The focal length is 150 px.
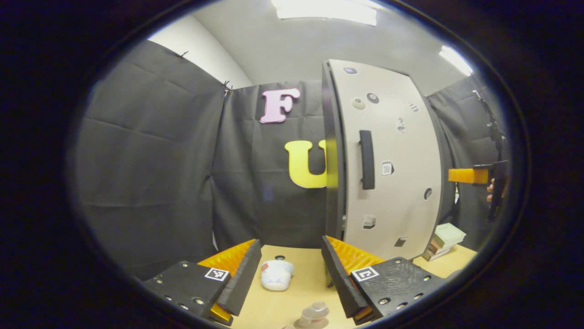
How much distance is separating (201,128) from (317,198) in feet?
3.014

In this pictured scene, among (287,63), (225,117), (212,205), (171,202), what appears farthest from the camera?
(287,63)

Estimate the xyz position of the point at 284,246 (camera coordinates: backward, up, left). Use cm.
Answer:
(-83.3, -60.3, 4.5)

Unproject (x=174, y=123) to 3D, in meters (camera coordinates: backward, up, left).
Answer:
(-0.626, 0.292, 0.700)

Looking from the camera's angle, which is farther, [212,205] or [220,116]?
[220,116]

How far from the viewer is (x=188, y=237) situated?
599 millimetres

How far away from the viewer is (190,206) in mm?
683

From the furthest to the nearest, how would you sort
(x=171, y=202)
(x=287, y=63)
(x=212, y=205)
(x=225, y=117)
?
(x=287, y=63) → (x=225, y=117) → (x=212, y=205) → (x=171, y=202)

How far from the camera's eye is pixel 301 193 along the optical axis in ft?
2.694

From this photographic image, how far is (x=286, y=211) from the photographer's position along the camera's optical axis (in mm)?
829

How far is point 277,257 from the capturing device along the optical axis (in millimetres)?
687

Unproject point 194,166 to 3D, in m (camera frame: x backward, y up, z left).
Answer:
(-0.766, 0.004, 0.605)

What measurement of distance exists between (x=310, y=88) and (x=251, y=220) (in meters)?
1.182

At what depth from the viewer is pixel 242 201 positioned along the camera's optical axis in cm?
86.8

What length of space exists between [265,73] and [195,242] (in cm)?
299.6

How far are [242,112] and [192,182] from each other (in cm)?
67.7

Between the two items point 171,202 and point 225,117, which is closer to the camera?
point 171,202

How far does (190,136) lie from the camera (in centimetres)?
74.9

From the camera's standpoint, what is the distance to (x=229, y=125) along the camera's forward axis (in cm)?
98.5

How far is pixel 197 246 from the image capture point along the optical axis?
2.068ft

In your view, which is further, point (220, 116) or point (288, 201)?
point (220, 116)

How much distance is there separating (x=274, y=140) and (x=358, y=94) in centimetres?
65.5

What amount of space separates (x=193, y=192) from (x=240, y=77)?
2350 mm
